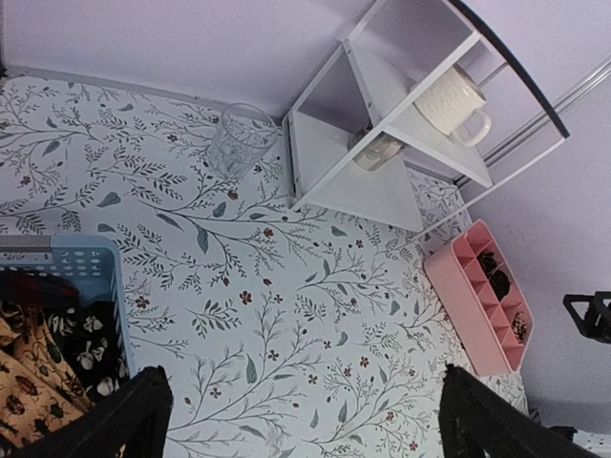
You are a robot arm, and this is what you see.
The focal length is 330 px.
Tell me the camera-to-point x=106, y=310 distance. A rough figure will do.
28 cm.
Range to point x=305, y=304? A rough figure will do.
43 cm.
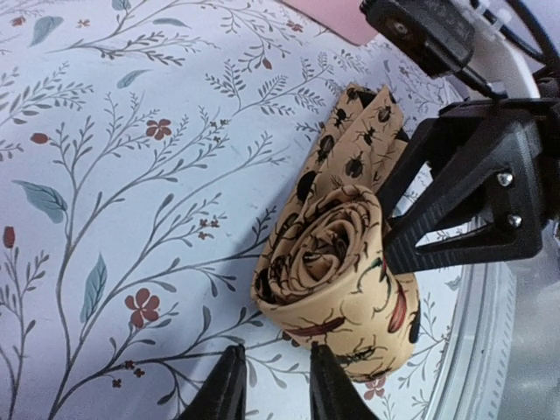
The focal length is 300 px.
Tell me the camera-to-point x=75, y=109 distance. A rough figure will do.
12 cm.
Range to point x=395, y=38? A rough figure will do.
12 cm.
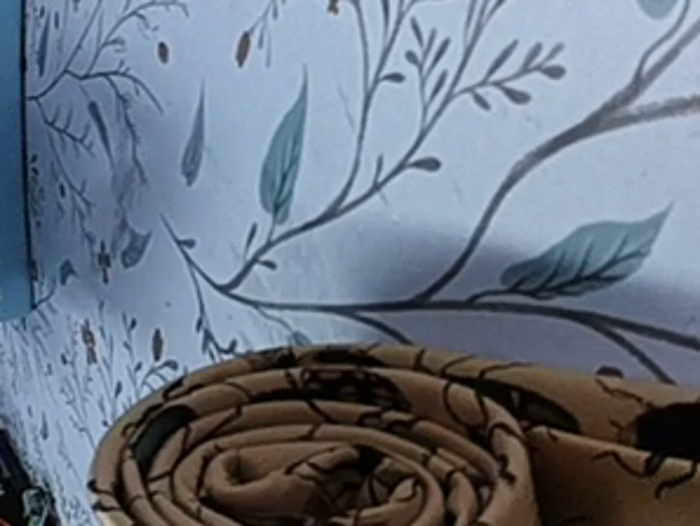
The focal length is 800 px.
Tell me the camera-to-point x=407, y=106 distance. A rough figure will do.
12 cm.
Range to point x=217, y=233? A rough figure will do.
19 cm.
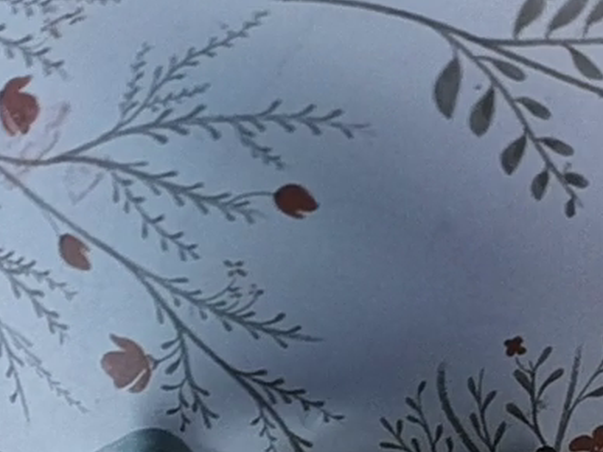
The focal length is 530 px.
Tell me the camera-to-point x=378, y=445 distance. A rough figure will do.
10 cm.
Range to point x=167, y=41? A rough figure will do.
9 cm.
